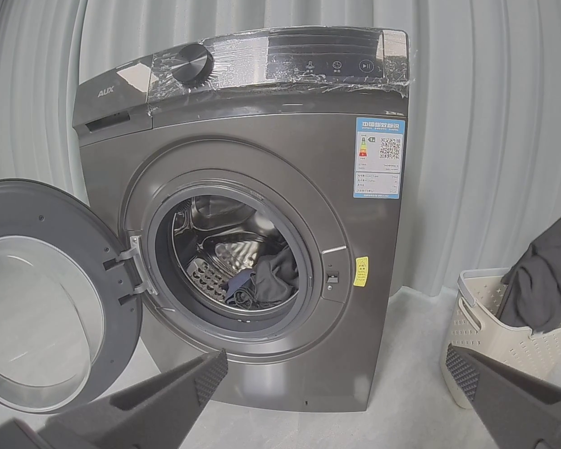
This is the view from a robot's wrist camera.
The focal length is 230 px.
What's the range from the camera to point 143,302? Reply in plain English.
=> Its depth is about 49.1 centimeters.
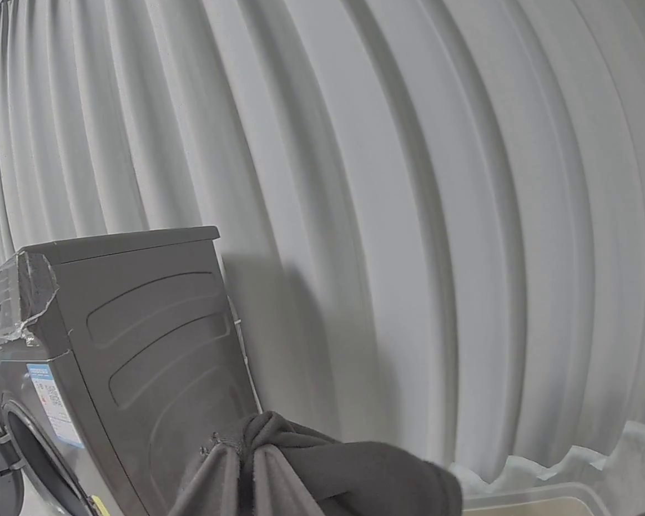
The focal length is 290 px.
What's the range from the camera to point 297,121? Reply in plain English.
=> Its depth is about 67.0 centimeters.
